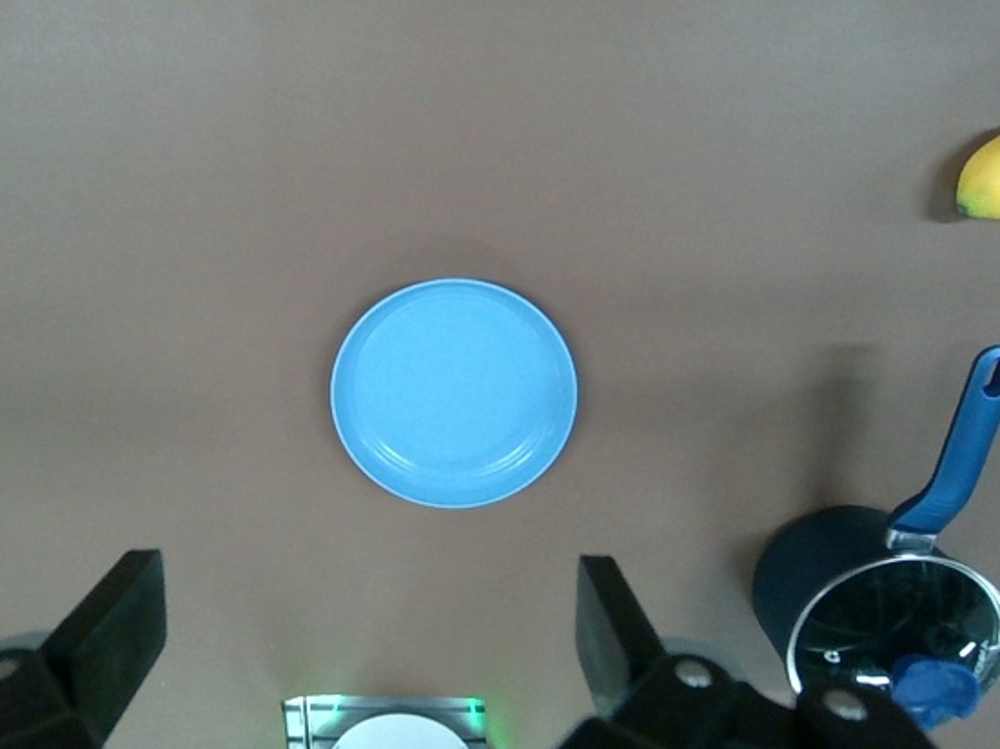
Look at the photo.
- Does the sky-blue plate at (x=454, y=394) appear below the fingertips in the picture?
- No.
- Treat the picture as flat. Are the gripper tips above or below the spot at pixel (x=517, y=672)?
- In the picture, the gripper tips are above the spot at pixel (x=517, y=672).
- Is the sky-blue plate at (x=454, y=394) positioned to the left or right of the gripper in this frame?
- Right, judging by the image.
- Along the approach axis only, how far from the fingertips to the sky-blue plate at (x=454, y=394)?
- Still 414 millimeters.
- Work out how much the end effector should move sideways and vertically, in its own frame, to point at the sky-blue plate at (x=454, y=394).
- It's 40 millimeters right and 53 millimeters down.
